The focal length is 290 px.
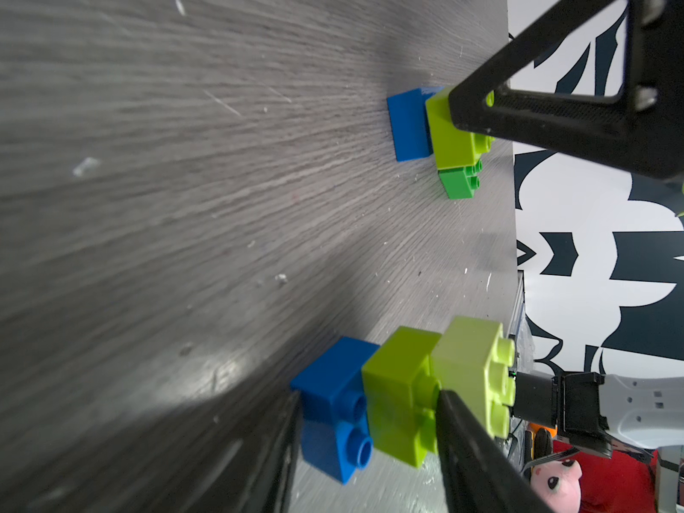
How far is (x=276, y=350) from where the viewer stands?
84 mm

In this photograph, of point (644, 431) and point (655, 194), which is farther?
point (655, 194)

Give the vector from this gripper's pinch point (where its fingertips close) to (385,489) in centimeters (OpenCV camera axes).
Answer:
(1.5, 5.8, 4.4)

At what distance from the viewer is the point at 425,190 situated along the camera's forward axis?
0.161m

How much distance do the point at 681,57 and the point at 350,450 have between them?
5.13 inches

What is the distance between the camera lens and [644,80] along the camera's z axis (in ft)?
0.236

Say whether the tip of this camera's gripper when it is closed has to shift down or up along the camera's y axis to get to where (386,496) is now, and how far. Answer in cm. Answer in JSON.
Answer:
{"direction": "down", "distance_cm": 6.2}

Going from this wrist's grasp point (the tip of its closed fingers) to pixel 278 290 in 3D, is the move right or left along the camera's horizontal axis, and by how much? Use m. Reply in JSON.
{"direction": "left", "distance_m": 0.024}

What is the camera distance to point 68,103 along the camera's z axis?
49 mm

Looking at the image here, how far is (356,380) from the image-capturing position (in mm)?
86

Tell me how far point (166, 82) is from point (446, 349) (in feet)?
0.316

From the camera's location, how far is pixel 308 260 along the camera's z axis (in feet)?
0.300

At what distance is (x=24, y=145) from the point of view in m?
0.046

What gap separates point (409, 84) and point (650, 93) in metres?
0.094

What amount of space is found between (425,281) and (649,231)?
0.546 metres

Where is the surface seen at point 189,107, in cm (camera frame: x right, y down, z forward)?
(-3.2, -3.0, 6.2)

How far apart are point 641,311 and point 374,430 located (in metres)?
0.665

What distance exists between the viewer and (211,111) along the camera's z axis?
0.066 metres

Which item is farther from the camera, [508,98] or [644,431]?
[644,431]

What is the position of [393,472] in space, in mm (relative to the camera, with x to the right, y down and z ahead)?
(27, 102, 147)

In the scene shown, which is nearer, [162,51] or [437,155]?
[162,51]

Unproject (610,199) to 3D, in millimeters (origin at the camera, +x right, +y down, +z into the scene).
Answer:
(470, -93, 467)

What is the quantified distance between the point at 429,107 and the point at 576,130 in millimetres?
55

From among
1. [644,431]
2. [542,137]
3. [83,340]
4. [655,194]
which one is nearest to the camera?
[83,340]

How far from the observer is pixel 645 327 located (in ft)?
1.612

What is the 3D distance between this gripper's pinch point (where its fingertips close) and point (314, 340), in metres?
0.026

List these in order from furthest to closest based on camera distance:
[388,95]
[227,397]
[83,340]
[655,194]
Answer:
1. [655,194]
2. [388,95]
3. [227,397]
4. [83,340]
